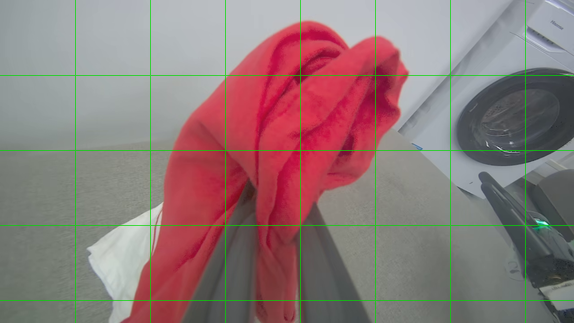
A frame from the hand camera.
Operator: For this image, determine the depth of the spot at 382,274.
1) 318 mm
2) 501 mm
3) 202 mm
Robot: 1
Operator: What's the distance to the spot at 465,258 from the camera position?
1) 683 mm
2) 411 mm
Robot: 2
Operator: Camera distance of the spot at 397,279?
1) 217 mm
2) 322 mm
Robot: 2
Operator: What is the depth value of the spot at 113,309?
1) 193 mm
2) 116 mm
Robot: 1
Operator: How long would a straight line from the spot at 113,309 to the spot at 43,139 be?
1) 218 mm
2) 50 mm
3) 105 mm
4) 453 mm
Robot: 4
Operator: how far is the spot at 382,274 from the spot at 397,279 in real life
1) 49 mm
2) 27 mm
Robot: 2
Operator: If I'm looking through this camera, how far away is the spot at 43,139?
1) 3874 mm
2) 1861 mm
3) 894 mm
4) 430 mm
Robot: 4
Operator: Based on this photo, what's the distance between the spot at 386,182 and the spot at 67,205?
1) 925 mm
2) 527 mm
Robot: 2
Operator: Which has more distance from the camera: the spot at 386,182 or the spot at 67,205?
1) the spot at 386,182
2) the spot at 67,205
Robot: 1
